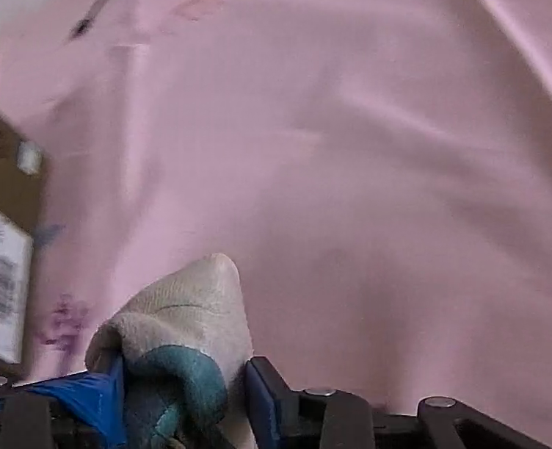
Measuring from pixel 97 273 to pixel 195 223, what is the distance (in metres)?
0.069

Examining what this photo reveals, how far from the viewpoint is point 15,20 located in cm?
63.0

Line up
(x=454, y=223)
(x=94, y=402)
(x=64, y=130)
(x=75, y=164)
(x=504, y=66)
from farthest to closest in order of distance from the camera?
1. (x=64, y=130)
2. (x=75, y=164)
3. (x=504, y=66)
4. (x=454, y=223)
5. (x=94, y=402)

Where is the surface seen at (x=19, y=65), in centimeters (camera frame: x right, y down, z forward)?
(-27.8, -17.9, 54.0)

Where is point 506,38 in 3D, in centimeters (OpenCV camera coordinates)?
(12.1, -9.4, 25.2)

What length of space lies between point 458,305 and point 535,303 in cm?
3.1

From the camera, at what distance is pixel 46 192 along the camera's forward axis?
38.1 cm

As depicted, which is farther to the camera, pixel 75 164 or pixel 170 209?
pixel 75 164

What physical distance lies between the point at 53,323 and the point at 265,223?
0.464 feet

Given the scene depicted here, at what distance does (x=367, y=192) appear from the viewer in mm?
250

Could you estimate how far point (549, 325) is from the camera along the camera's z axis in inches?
7.12

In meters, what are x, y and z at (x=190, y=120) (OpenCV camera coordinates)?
(-0.053, -0.065, 0.338)

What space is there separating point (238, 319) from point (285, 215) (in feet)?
0.402

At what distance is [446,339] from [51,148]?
0.339 meters

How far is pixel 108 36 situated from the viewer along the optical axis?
1.522 ft

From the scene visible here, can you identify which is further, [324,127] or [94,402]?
[324,127]

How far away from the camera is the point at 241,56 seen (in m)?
0.352

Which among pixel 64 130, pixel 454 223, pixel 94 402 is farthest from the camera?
pixel 64 130

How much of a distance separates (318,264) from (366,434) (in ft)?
0.531

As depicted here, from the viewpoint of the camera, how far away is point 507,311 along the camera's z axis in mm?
191

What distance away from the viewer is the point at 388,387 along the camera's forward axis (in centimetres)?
19.8

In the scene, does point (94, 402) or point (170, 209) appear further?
point (170, 209)

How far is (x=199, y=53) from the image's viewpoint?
0.378 metres
